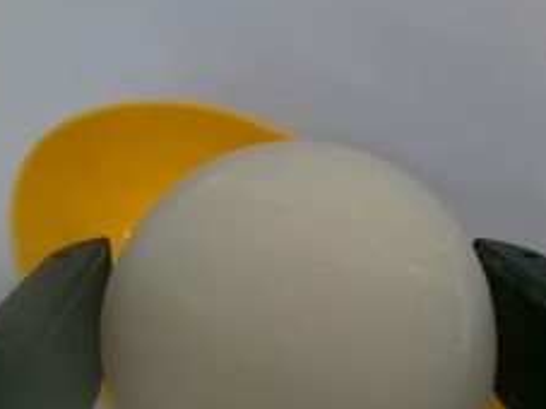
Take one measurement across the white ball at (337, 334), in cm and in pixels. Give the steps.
Physical size ~ 6.2 cm
Endpoints: (102, 334), (491, 334)
Size in the image = 491 - 102 = 389 px
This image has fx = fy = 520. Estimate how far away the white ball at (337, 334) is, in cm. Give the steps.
Distance = focal length * physical size / size in the image = 520 * 6.2 / 389 = 8.3 cm
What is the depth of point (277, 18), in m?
0.20
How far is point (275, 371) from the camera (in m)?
0.08
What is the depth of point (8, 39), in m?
0.21
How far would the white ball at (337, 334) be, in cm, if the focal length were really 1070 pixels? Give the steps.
Distance = focal length * physical size / size in the image = 1070 * 6.2 / 389 = 17.1 cm
